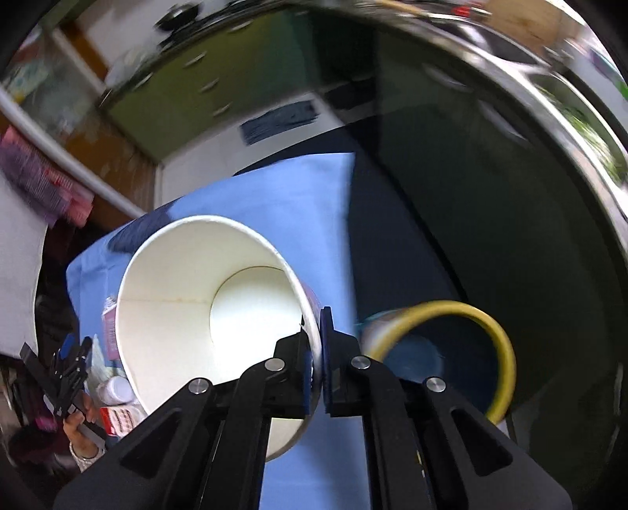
> Report the depth value at the yellow-rimmed bin near (463, 353). A rough figure will do.
about 77 cm
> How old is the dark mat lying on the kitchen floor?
Can't tell from the photo.
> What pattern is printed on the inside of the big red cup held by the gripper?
The big cup is white inside, not red, and no printed pattern shows there.
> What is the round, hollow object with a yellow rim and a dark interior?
It is a container that looks like a bin or bucket.
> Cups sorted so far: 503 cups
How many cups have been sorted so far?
503 cups
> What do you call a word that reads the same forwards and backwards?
It is called a palindrome.
